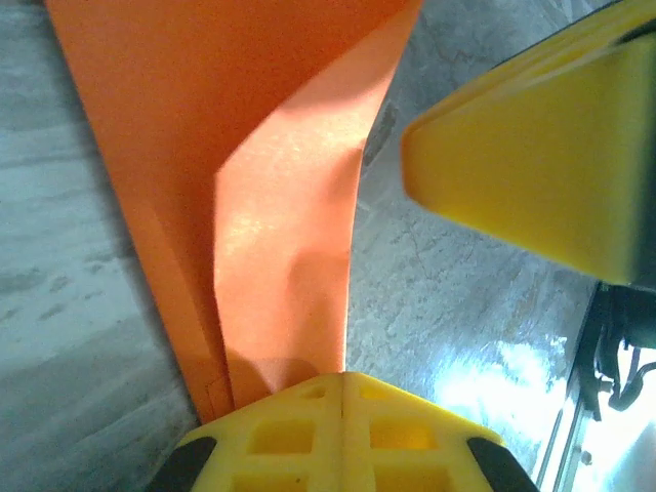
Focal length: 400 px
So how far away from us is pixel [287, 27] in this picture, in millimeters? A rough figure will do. 86 mm
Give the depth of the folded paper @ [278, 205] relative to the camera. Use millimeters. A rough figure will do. 82 mm
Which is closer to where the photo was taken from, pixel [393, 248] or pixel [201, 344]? Pixel [201, 344]
